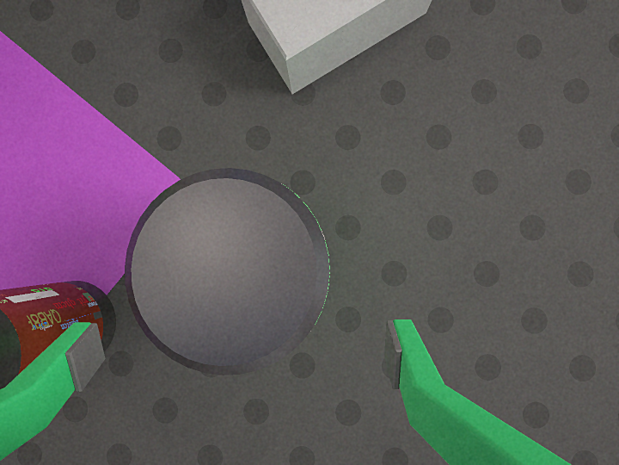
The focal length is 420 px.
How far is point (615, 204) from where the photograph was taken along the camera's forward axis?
246mm

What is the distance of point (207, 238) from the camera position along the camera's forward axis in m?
0.13

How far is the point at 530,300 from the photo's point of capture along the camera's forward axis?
0.805 ft

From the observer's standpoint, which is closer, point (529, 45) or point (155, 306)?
point (155, 306)

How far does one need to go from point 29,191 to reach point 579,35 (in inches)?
13.71

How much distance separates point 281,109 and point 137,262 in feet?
0.51

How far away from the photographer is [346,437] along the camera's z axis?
9.66 inches

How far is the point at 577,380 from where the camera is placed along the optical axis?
0.797 feet

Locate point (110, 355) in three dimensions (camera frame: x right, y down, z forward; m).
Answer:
(-0.120, 0.074, 0.251)

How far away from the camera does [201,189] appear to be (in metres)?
0.13

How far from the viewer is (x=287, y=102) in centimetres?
25.4

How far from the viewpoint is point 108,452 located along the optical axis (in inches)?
9.80

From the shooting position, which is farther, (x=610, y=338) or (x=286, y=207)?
(x=610, y=338)

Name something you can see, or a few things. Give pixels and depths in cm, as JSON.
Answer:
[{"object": "can", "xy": [227, 271], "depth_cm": 12.9}]

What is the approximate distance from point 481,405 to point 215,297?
0.631 ft

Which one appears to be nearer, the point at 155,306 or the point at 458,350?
the point at 155,306

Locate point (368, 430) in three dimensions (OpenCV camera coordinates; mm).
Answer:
(35, 117, 245)

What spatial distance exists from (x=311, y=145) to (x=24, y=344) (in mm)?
175
